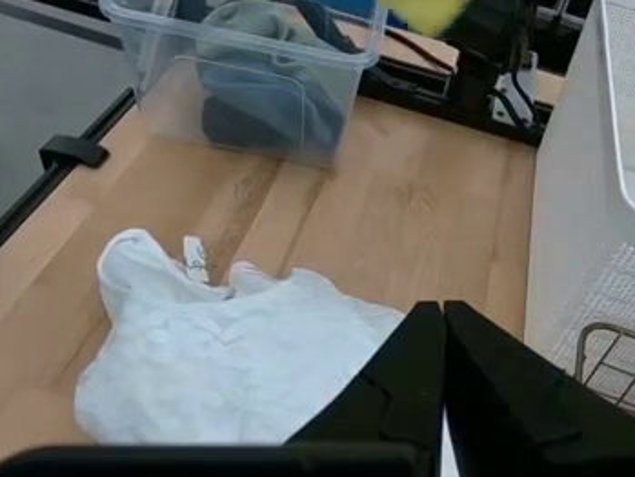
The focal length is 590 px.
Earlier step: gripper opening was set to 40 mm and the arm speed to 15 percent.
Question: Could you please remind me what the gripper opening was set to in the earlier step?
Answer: The gripper opening was set to 40 mm.

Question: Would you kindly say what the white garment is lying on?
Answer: A wooden surface

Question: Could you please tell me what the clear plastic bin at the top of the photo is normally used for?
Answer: Storing or carrying things

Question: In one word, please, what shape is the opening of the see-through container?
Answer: Rectangular

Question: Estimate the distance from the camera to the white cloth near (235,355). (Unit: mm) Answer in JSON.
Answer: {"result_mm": 393}

